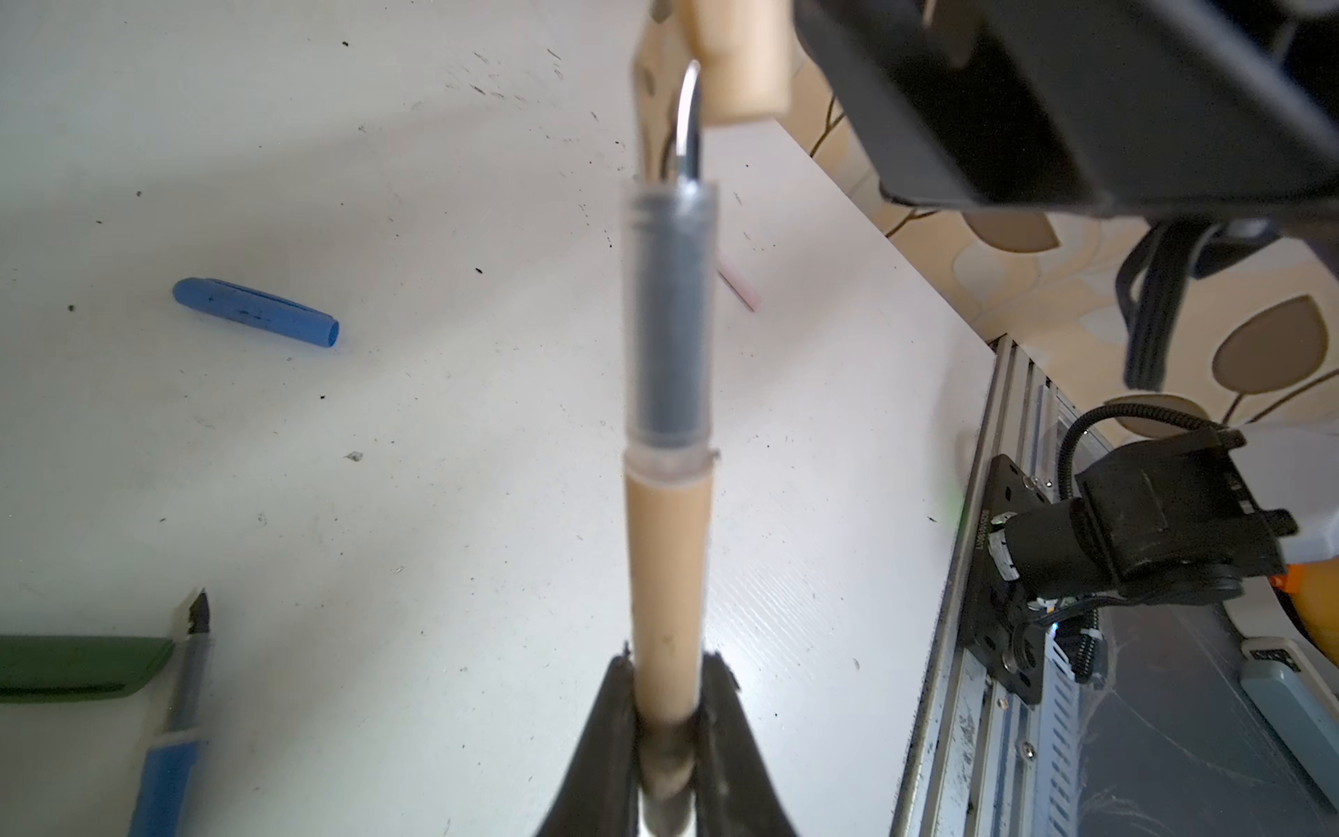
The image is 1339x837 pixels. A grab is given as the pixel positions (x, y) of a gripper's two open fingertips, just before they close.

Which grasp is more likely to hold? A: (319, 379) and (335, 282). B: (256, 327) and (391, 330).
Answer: A

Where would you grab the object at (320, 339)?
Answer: [[159, 280], [358, 349]]

